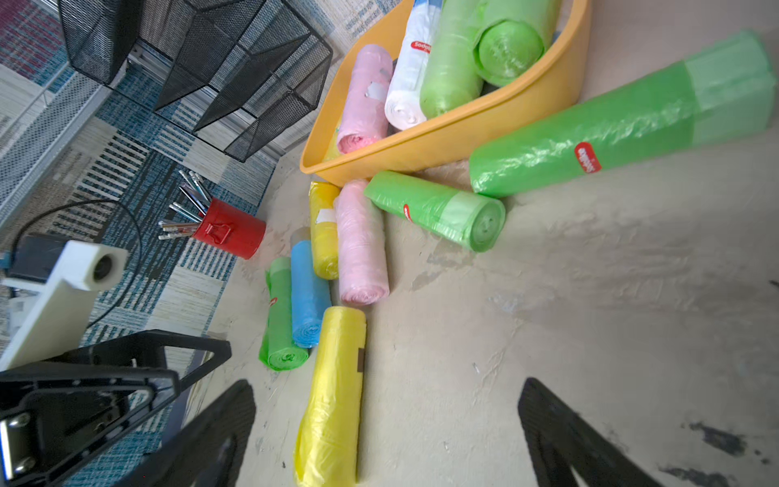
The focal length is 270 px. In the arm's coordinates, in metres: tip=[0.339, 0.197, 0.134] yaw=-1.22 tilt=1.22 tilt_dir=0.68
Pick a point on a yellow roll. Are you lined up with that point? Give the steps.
Yellow roll: at (326, 449)
Where the gripper would land if lowered vertically: (516, 424)
Gap right in the image: about -0.139 m
Gap up in the image: about -0.012 m
Image right, in the arm's axes = (cos(yaw), sin(yaw)) = (cos(-1.22), sin(-1.22)) = (0.344, -0.939)
Image up, in the arm's axes = (-sin(yaw), cos(yaw)) = (0.939, 0.344)
Move = gap right * image right + gap up * image up = -0.139 * (0.344, -0.939) + (-0.012) * (0.939, 0.344) = (-0.059, 0.126) m
Target = tip + move = (0.339, 0.197) + (-0.059, 0.126) = (0.280, 0.323) m
Distance to move = sqrt((-0.059)^2 + 0.126^2) = 0.139 m
Lined up (within 0.02 m)? 0.139 >= 0.02, so no
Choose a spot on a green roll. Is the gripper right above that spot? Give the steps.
Green roll: at (466, 217)
Where the gripper would land if lowered vertically: (516, 424)
Gap right in the image: about 0.011 m (measured in the arm's xy plane; from this camera angle, the point appears left of the landing spot)
Gap up in the image: about 0.121 m
Image right, in the arm's axes = (cos(yaw), sin(yaw)) = (cos(-1.22), sin(-1.22)) = (0.344, -0.939)
Image up, in the arm's axes = (-sin(yaw), cos(yaw)) = (0.939, 0.344)
Move = gap right * image right + gap up * image up = 0.011 * (0.344, -0.939) + 0.121 * (0.939, 0.344) = (0.117, 0.031) m
Target = tip + move = (0.339, 0.197) + (0.117, 0.031) = (0.456, 0.228) m
Distance to move = sqrt(0.117^2 + 0.031^2) = 0.121 m
Lined up (within 0.02 m)? 0.121 >= 0.02, so no
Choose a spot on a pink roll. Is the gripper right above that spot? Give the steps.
Pink roll: at (363, 281)
Where the gripper would land if lowered vertically: (516, 424)
Gap right in the image: about -0.101 m
Gap up in the image: about 0.111 m
Image right, in the arm's axes = (cos(yaw), sin(yaw)) = (cos(-1.22), sin(-1.22)) = (0.344, -0.939)
Image up, in the arm's axes = (-sin(yaw), cos(yaw)) = (0.939, 0.344)
Move = gap right * image right + gap up * image up = -0.101 * (0.344, -0.939) + 0.111 * (0.939, 0.344) = (0.069, 0.133) m
Target = tip + move = (0.339, 0.197) + (0.069, 0.133) = (0.408, 0.330) m
Distance to move = sqrt(0.069^2 + 0.133^2) = 0.150 m
Lined up (within 0.02 m)? 0.150 >= 0.02, so no
